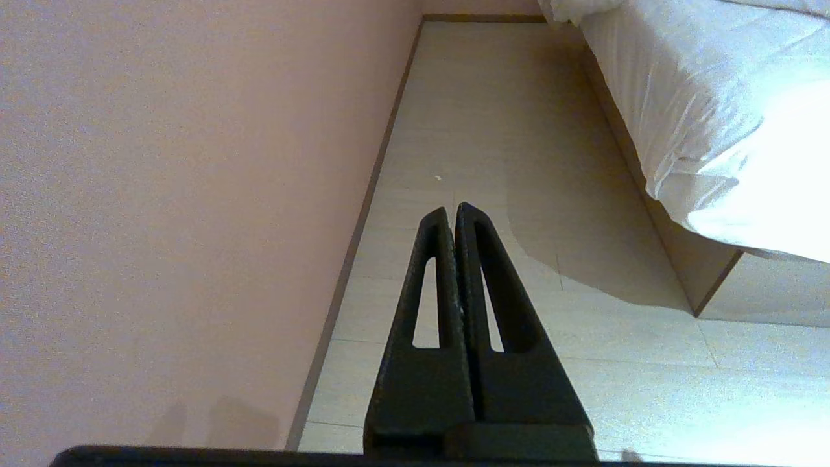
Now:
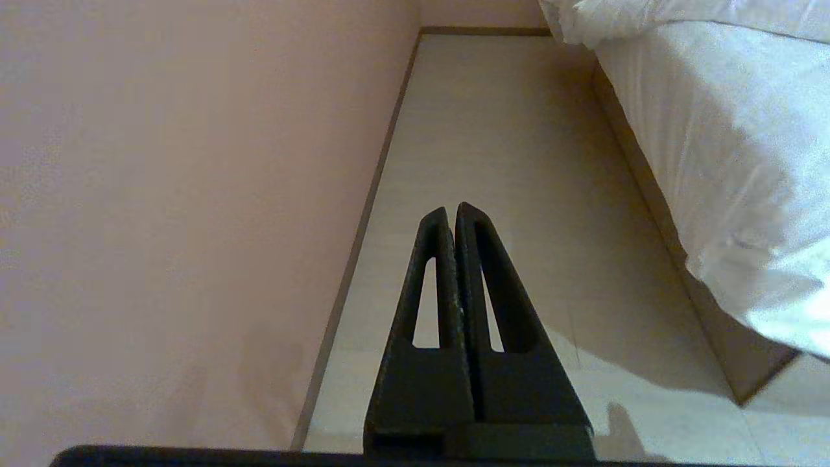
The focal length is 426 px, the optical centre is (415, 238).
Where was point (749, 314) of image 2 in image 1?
[690, 216]
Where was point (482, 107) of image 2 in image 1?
[481, 84]
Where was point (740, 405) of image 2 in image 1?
[696, 315]
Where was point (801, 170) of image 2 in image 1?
[723, 94]
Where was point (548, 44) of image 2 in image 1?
[544, 29]
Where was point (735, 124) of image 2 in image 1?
[681, 67]
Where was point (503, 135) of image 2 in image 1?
[499, 107]
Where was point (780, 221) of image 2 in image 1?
[707, 133]
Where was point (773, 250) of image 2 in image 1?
[703, 158]
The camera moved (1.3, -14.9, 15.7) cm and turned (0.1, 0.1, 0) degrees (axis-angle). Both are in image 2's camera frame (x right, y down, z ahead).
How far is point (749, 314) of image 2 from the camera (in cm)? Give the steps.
In image 1: (690, 216)
Lens distortion: small
With the camera's turn undone = (690, 216) rotated by (-0.1, -0.1, 0) degrees = (689, 217)
Disparity in y = 217 - 314 = -97 px
Pixels from centre = 217 - 238 = -21 px
Depth = (focal length * move down - pixels from centre * move ahead) / disparity = (426 * (-14.9) - (-21) * 15.7) / (-97) = (-6347.4 - (-329.7)) / (-97) = -6017.7 / (-97) = 62.0 cm
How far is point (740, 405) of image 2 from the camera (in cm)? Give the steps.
In image 1: (696, 315)
Lens distortion: small
With the camera's turn undone = (696, 315) rotated by (-0.1, -0.1, 0) degrees = (695, 316)
Disparity in y = 316 - 405 = -89 px
Pixels from centre = 316 - 238 = 78 px
Depth = (focal length * move down - pixels from centre * move ahead) / disparity = (426 * (-14.9) - 78 * 15.7) / (-89) = (-6347.4 - 1224.6) / (-89) = -7572 / (-89) = 85.1 cm
